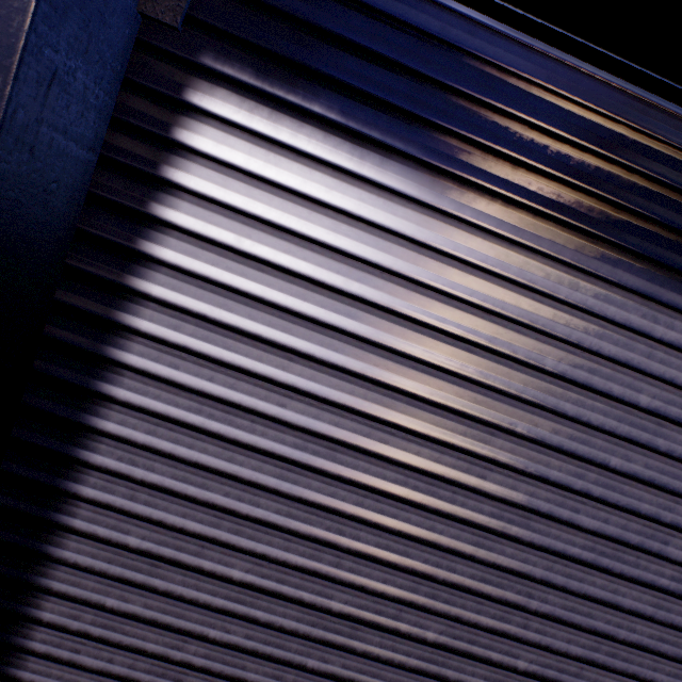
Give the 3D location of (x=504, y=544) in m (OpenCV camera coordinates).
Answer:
(0.67, 0.83, 1.40)

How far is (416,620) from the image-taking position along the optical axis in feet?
4.64

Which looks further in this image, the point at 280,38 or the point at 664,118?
the point at 664,118

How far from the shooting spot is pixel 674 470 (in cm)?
140

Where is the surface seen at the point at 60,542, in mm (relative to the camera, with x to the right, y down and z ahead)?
(-1086, 781, 1319)

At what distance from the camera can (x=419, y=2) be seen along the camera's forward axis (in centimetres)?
121

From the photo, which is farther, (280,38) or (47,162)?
(280,38)

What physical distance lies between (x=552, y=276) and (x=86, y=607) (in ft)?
7.32

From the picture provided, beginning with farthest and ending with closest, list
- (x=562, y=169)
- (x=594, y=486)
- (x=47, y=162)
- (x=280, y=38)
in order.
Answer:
1. (x=594, y=486)
2. (x=562, y=169)
3. (x=280, y=38)
4. (x=47, y=162)

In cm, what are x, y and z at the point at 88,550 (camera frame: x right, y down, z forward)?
(-98, 81, 133)

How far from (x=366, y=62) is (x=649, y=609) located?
8.09 feet

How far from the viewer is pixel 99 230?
1.22m

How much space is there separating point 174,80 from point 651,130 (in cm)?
174

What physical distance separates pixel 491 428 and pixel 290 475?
0.81 metres

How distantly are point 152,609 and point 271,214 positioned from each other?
5.28 ft

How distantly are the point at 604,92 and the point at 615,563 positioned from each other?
1864mm

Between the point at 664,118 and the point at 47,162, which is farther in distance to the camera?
the point at 664,118

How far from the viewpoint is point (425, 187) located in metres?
1.25

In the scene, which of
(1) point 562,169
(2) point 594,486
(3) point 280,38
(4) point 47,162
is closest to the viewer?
(4) point 47,162

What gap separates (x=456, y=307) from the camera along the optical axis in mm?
1296

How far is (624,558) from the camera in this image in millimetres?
1427

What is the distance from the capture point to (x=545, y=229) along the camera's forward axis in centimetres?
128

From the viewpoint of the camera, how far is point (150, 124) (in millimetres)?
1189
